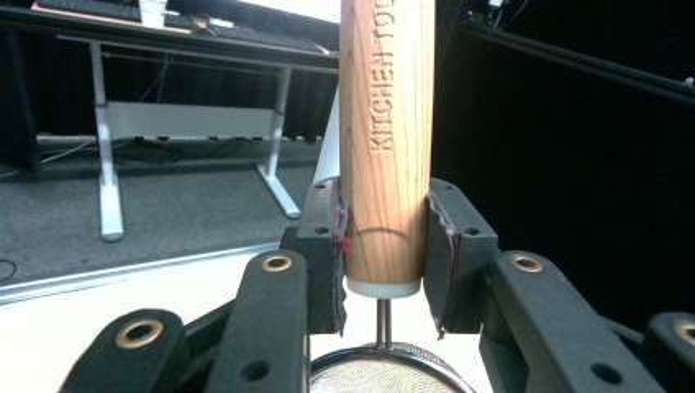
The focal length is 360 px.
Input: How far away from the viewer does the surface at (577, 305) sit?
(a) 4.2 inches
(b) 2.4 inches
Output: b
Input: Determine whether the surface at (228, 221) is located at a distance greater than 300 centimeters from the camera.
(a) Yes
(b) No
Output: b
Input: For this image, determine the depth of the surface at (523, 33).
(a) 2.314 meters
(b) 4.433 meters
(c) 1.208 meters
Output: c
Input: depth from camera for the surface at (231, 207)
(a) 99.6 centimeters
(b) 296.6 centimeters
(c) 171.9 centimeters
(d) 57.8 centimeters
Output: c
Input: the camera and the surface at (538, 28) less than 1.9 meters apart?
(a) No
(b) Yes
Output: b
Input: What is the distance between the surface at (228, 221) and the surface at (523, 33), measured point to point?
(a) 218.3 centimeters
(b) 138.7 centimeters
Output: b
